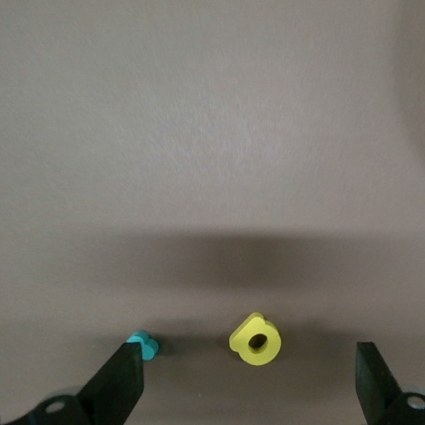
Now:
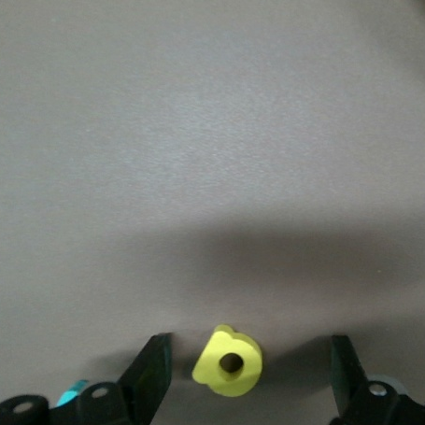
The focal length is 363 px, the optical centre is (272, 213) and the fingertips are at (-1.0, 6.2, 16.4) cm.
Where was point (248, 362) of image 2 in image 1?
[271, 342]
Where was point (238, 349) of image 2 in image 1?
[266, 332]
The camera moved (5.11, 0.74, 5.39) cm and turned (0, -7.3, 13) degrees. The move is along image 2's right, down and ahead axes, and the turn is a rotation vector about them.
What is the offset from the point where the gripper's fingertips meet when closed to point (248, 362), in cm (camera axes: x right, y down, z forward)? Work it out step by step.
In image 1: (271, 342)
Lens distortion: small
With the camera's turn undone = (271, 342) rotated by (0, 7.3, -13) degrees = (347, 335)
Disparity in x = 347 − 248 = 99 px
Pixels from centre = 347 − 272 = 75 px
Depth = (focal length × move right − pixels from centre × move ahead) ÷ disparity = (363 × 5.11 − 75 × 5.39) ÷ 99 = (1854.93 − 404.25) ÷ 99 = 1450.68 ÷ 99 = 14.7 cm
Right of the camera = (x − centre x) × depth ÷ focal length = (248 − 272) × 14.7 ÷ 363 = -1.0 cm
Down from the camera = (y − centre y) × depth ÷ focal length = (362 − 213) × 14.7 ÷ 363 = 6.0 cm
From the fingertips = (right, down, depth) − fingertips = (-1.0, 6.0, 14.7) − (-1.0, 6.2, 16.4) = (0.0, -0.2, -1.7) cm
Between the fingers? yes
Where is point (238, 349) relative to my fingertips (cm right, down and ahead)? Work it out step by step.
In image 1: (266, 332)
Lens distortion: small
With the camera's turn undone = (266, 332) rotated by (0, 7.3, -13) degrees = (339, 326)
Disparity in x = 339 − 238 = 101 px
Pixels from centre = 339 − 272 = 67 px
Depth = (focal length × move right − pixels from centre × move ahead) ÷ disparity = (363 × 5.11 − 67 × 5.39) ÷ 101 = (1854.93 − 361.13) ÷ 101 = 1493.8 ÷ 101 = 14.8 cm
Right of the camera = (x − centre x) × depth ÷ focal length = (238 − 272) × 14.8 ÷ 363 = -1.4 cm
Down from the camera = (y − centre y) × depth ÷ focal length = (349 − 213) × 14.8 ÷ 363 = 5.5 cm
From the fingertips = (right, down, depth) − fingertips = (-1.4, 5.5, 14.8) − (-1.0, 6.2, 16.4) = (-0.4, -0.7, -1.6) cm
Between the fingers? yes
